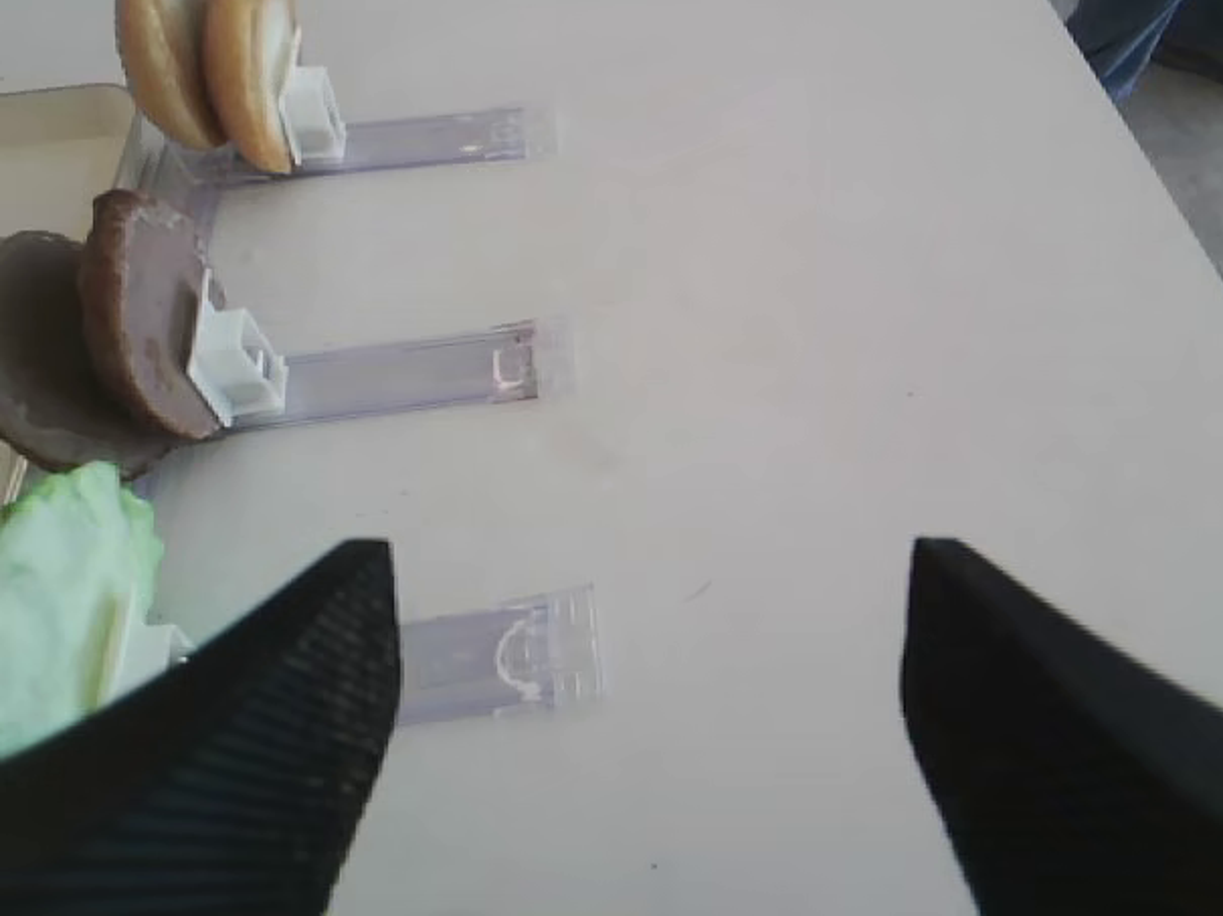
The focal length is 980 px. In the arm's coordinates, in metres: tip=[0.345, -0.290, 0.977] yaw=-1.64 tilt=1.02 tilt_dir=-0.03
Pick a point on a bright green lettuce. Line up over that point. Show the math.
Bright green lettuce: at (77, 540)
Going straight down, the gripper lands at: (690, 909)
Error right in the picture ≈ -0.162 m
Error up in the picture ≈ 0.076 m
Picture right, in the arm's axes = (cos(yaw), sin(yaw)) = (cos(-1.64), sin(-1.64)) = (-0.069, -0.998)
Picture up, in the arm's axes = (-sin(yaw), cos(yaw)) = (0.998, -0.069)
Move = error right × picture right + error up × picture up = -0.162 × (-0.069, -0.998) + 0.076 × (0.998, -0.069) = (0.087, 0.156) m
Target = tip + move = (0.345, -0.290) + (0.087, 0.156) = (0.432, -0.134) m
Distance to move = √(0.087² + 0.156²) = 0.179 m
Lined up to begin with (within 0.02 m)? 0.179 ≥ 0.02, so no
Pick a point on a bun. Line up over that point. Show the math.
Bun: at (253, 11)
Going straight down, the gripper lands at: (690, 909)
Error right in the picture ≈ -0.174 m
Error up in the picture ≈ 0.326 m
Picture right, in the arm's axes = (cos(yaw), sin(yaw)) = (cos(-1.64), sin(-1.64)) = (-0.069, -0.998)
Picture up, in the arm's axes = (-sin(yaw), cos(yaw)) = (0.998, -0.069)
Move = error right × picture right + error up × picture up = -0.174 × (-0.069, -0.998) + 0.326 × (0.998, -0.069) = (0.337, 0.151) m
Target = tip + move = (0.345, -0.290) + (0.337, 0.151) = (0.682, -0.139) m
Distance to move = √(0.337² + 0.151²) = 0.369 m
Lined up to begin with (within 0.02 m)? 0.369 ≥ 0.02, so no
